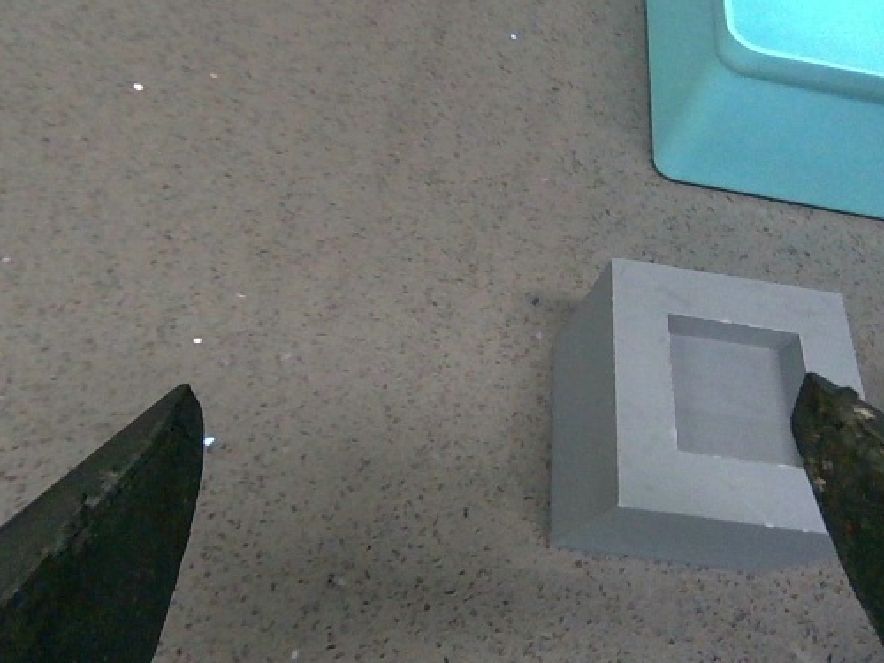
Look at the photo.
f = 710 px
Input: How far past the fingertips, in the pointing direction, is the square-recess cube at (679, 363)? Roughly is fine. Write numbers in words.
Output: one hundred twenty-five millimetres
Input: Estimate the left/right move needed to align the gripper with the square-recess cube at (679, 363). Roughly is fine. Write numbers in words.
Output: right by eighty-three millimetres
